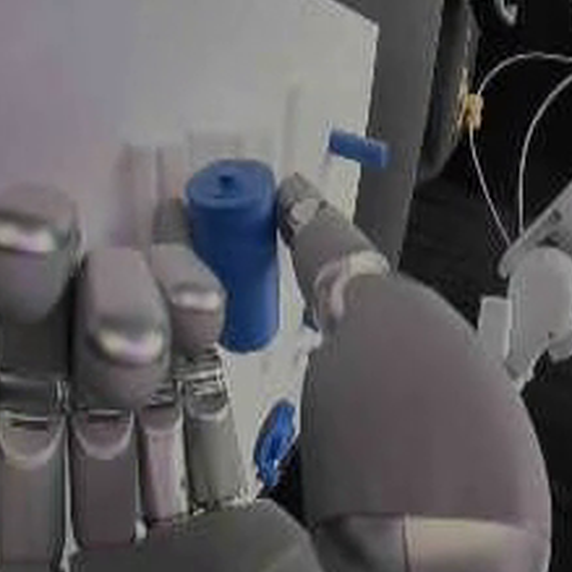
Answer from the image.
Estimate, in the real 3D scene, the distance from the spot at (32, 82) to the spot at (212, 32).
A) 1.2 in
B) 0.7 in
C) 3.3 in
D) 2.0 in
C)
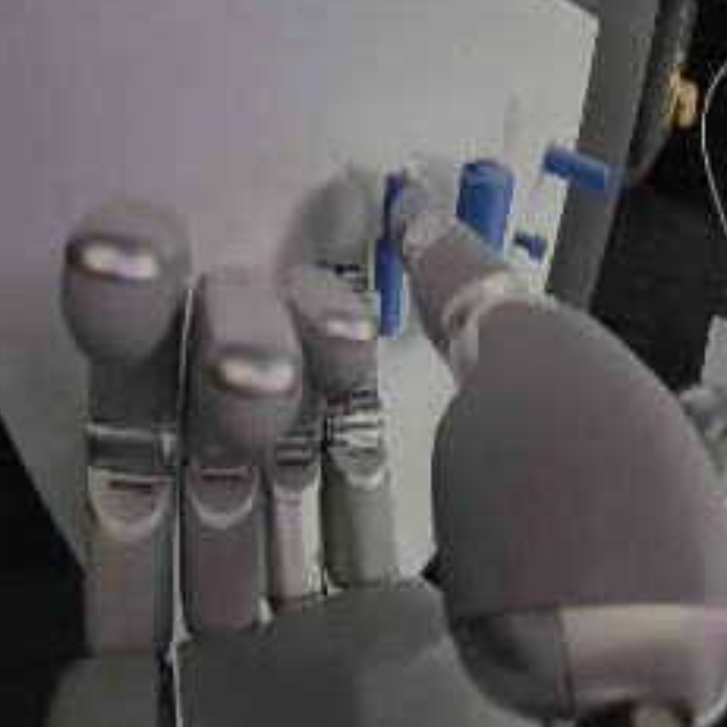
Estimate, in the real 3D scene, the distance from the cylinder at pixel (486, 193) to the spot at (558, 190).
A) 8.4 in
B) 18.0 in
A)
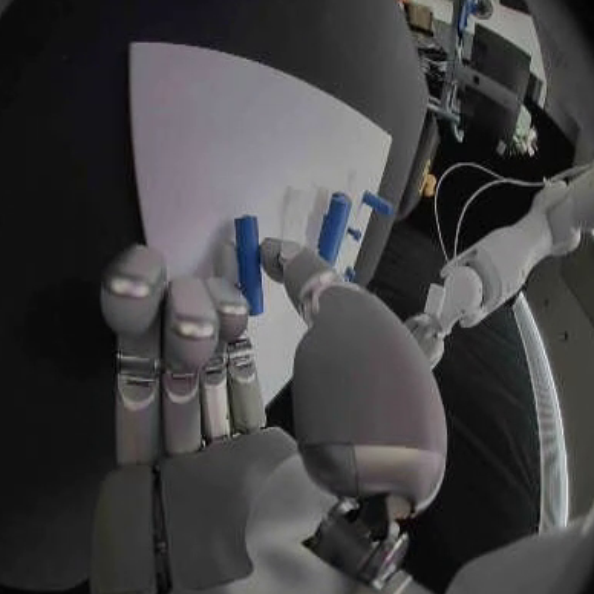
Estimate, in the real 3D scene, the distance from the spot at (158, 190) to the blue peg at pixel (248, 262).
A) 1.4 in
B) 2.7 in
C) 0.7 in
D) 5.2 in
B)
